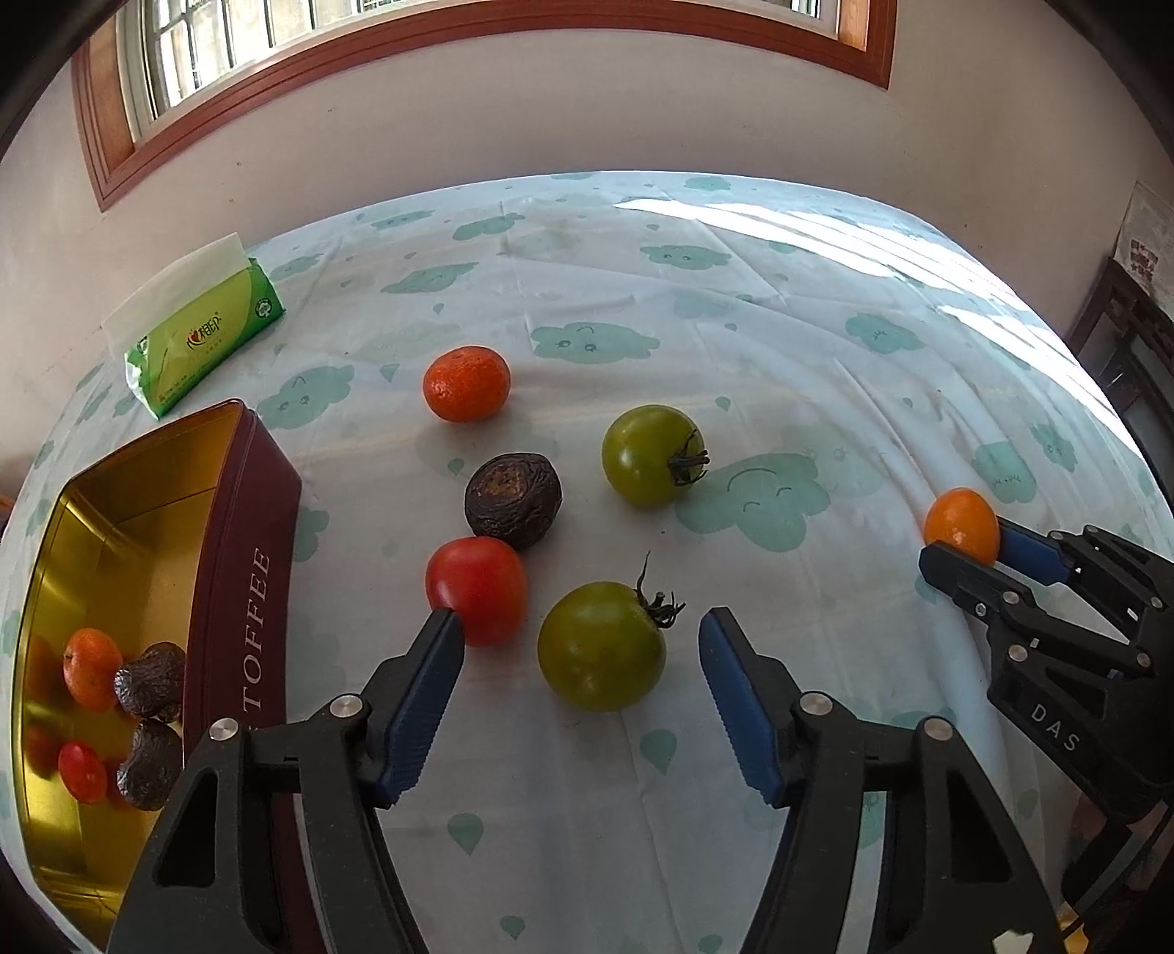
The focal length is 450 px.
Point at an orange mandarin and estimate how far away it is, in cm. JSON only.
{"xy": [467, 384], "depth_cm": 17.8}
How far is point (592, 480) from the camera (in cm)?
17.7
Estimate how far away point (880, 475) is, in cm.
17.5
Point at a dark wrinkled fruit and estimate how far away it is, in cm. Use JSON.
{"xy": [513, 501], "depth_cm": 14.6}
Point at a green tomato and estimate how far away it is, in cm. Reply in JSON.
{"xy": [601, 646], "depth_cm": 10.6}
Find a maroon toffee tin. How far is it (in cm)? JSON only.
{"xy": [242, 529], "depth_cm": 12.5}
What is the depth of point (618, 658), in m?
0.10
